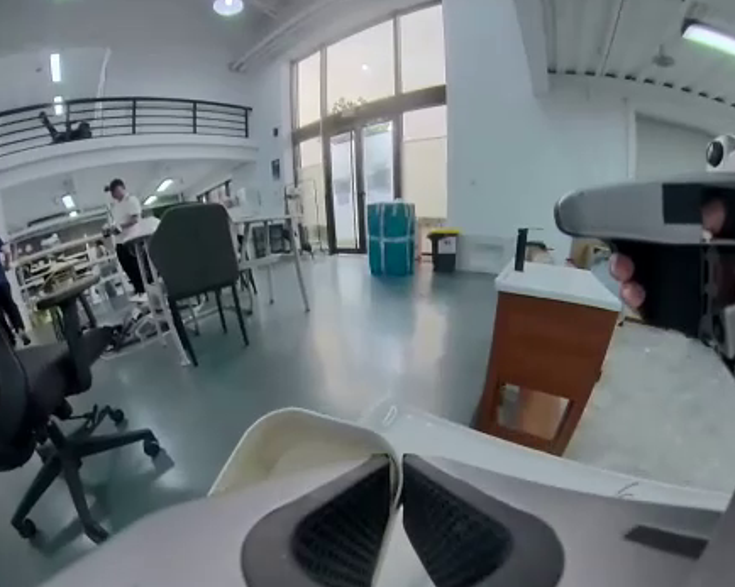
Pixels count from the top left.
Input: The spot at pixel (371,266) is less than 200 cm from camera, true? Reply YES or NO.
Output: NO
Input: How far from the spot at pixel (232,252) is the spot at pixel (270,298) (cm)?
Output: 117.5 cm
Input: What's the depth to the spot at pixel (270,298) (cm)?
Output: 241.1 cm
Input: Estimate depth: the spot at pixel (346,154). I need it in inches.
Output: 177.3 in
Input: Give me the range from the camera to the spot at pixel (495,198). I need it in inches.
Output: 120.9 in
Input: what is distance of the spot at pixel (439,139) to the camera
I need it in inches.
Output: 138.3 in
